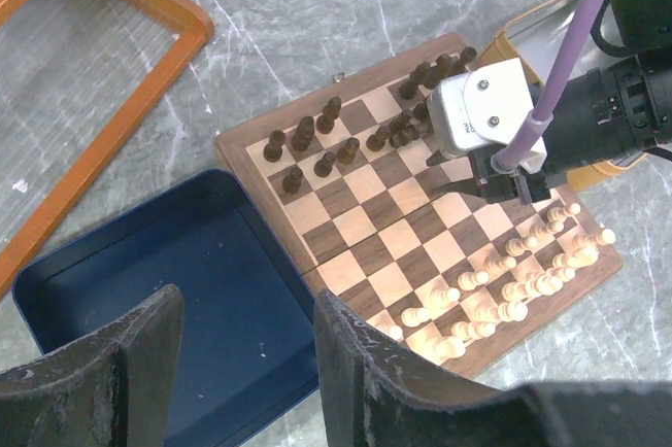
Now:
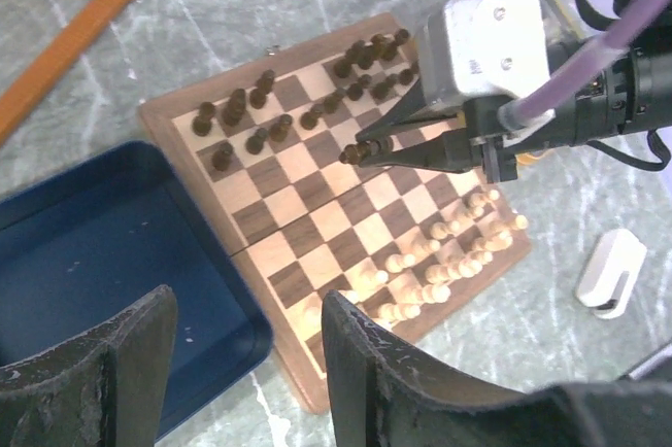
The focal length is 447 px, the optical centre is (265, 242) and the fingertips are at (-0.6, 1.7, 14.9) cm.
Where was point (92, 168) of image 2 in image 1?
[173, 195]
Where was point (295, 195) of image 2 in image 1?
[363, 215]
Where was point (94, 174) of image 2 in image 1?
[175, 201]
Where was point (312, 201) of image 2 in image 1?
[381, 220]
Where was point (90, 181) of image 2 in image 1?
[172, 208]
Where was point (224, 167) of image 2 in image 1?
[294, 190]
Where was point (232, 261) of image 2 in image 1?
[303, 279]
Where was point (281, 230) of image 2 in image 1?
[350, 249]
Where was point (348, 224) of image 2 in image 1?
[418, 242]
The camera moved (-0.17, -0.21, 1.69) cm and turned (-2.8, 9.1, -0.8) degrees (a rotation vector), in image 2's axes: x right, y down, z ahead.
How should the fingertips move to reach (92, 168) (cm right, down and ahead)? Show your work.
Same point in image 1: (173, 195)
Lens distortion: small
Corrected for the turn = (173, 195) rotated by (2.8, -9.1, 0.8) degrees = (96, 168)
Disparity in x = 96 - 92 = 4 px, too small to triangulate
Depth ≈ 32.0 cm
Right of the camera ≈ -12.5 cm
Down from the camera ≈ -5.4 cm
From the fingertips = (right, down, depth) - fingertips = (-12.5, -5.4, 32.0) - (-0.6, 1.7, 14.9) = (-11.9, -7.1, 17.1) cm
Would the fingertips close on that exact spot? no
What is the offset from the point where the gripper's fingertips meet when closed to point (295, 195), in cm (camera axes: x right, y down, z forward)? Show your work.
Same point in image 1: (363, 215)
Lens distortion: small
Corrected for the turn = (363, 215) rotated by (2.8, -9.1, 0.8) degrees = (291, 195)
Disparity in x = 291 - 295 = -4 px, too small to triangulate
Depth ≈ 38.3 cm
Right of the camera = (x - centre x) · depth / focal length = (295 - 265) · 38.3 / 447 = 2.6 cm
Down from the camera = (y - centre y) · depth / focal length = (195 - 242) · 38.3 / 447 = -4.0 cm
From the fingertips = (right, down, depth) - fingertips = (2.6, -4.0, 38.3) - (-0.6, 1.7, 14.9) = (3.2, -5.7, 23.4) cm
Would the fingertips close on that exact spot? no
